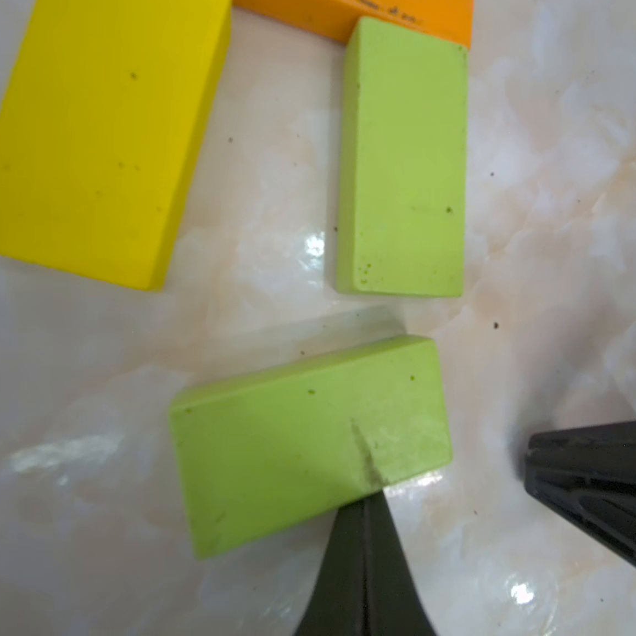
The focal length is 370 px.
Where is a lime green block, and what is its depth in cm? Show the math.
Pixel: (400, 206)
Edges: (399, 294), (405, 29)
Size in the image = √((405 - 399)² + (294 - 29)²) = 265 px
Physical size ≈ 5.9 cm
Distance from the camera = focal length · physical size / size in the image = 370 · 5.9 / 265 = 8.2 cm
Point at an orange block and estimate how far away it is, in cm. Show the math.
Pixel: (323, 5)
Edges: (256, 12), (472, 12)
Size in the image = 472 - 256 = 216 px
Physical size ≈ 5.4 cm
Distance from the camera = focal length · physical size / size in the image = 370 · 5.4 / 216 = 9.3 cm
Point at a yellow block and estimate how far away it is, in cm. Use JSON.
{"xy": [85, 174], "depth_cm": 6.6}
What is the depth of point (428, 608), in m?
0.105
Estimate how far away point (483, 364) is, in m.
0.112
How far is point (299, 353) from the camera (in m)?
0.094
